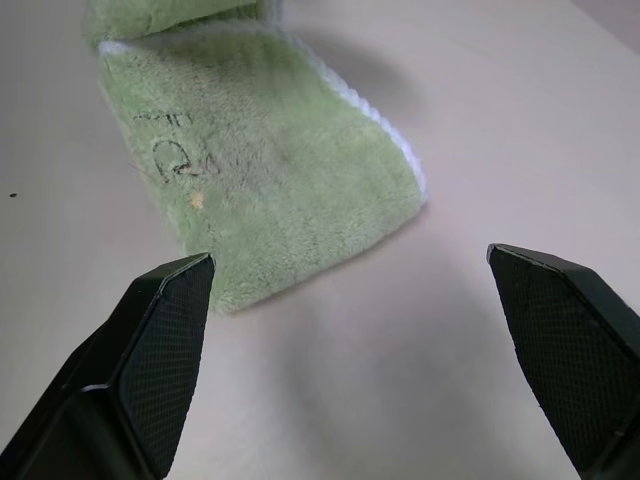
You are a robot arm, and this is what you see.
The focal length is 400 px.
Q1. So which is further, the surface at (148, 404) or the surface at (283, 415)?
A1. the surface at (283, 415)

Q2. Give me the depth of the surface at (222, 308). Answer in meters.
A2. 0.162m

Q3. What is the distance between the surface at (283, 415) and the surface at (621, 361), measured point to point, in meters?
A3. 0.116m

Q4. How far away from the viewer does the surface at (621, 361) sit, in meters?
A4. 0.060m

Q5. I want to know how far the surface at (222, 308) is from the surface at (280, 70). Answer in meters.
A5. 0.142m

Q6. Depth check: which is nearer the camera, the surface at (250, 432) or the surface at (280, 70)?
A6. the surface at (250, 432)

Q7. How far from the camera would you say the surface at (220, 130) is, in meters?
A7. 0.198m

